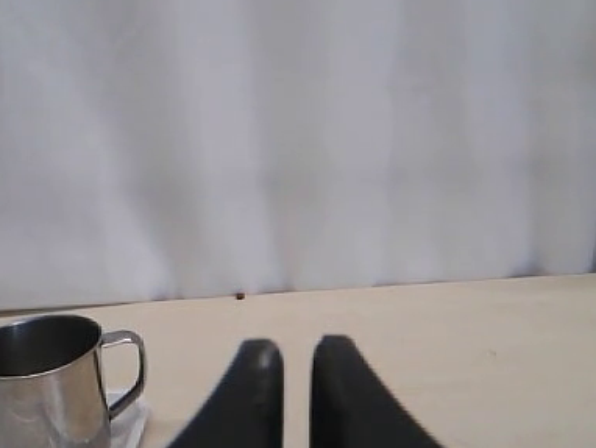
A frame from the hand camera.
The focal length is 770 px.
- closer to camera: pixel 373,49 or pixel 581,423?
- pixel 581,423
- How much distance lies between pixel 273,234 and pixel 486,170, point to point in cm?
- roughly 20.1 cm
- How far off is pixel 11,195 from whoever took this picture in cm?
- roughly 66.4 cm
